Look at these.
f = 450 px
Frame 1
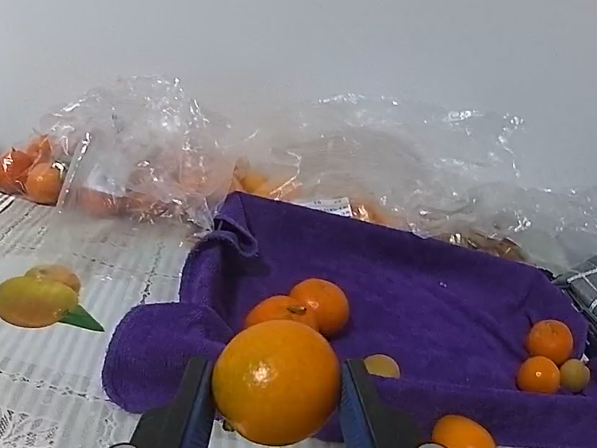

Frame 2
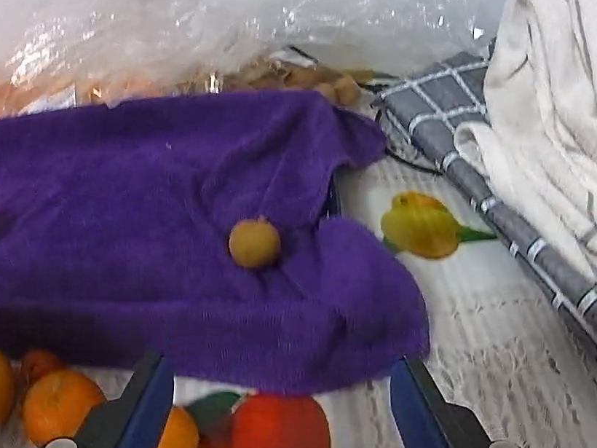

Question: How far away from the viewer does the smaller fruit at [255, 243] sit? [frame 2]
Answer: Looks like 23.2 centimeters.

